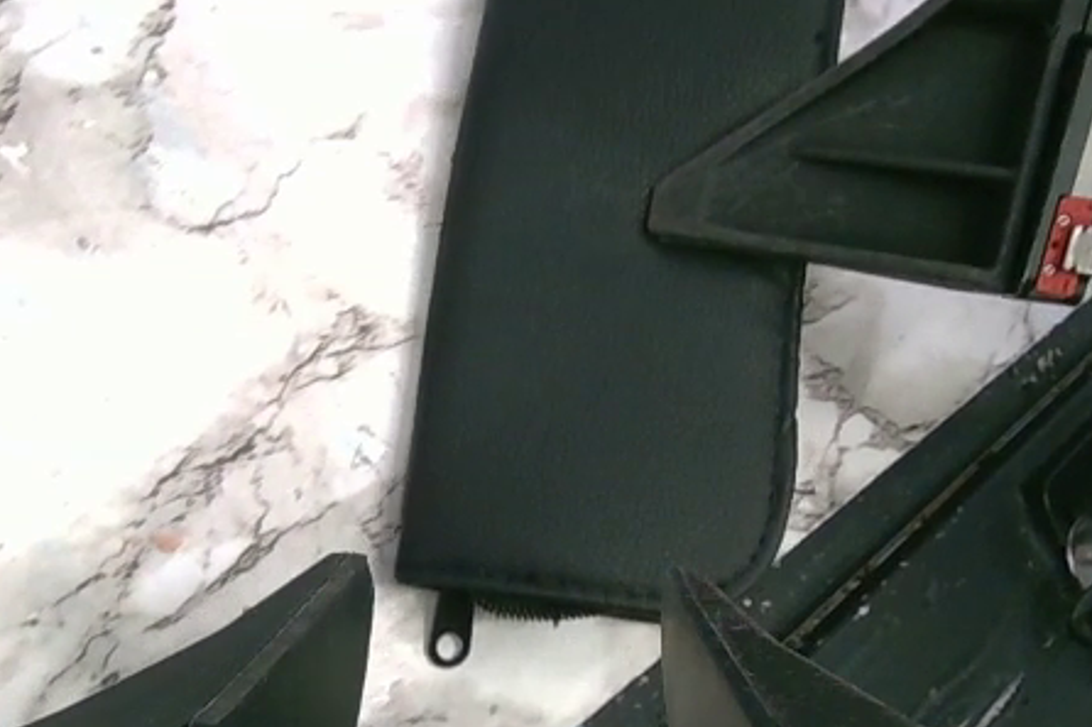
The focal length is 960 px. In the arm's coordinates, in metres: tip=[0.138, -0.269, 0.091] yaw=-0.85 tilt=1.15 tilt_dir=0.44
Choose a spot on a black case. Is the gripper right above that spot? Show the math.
Black case: at (603, 441)
Going straight down, the gripper lands at: (335, 614)
Gap right in the picture ≈ 0.053 m
Gap up in the picture ≈ 0.041 m
Picture right, in the arm's axes = (cos(yaw), sin(yaw)) = (cos(-0.85), sin(-0.85)) = (0.660, -0.751)
Picture up, in the arm's axes = (-sin(yaw), cos(yaw)) = (0.751, 0.660)
Move = gap right · picture right + gap up · picture up = 0.053 · (0.660, -0.751) + 0.041 · (0.751, 0.660) = (0.066, -0.013) m
New position = tip + move = (0.138, -0.269) + (0.066, -0.013) = (0.204, -0.282) m
Distance to move = √(0.066² + (-0.013)²) = 0.067 m
Lined up (within 0.02 m)? 0.067 ≥ 0.02, so no
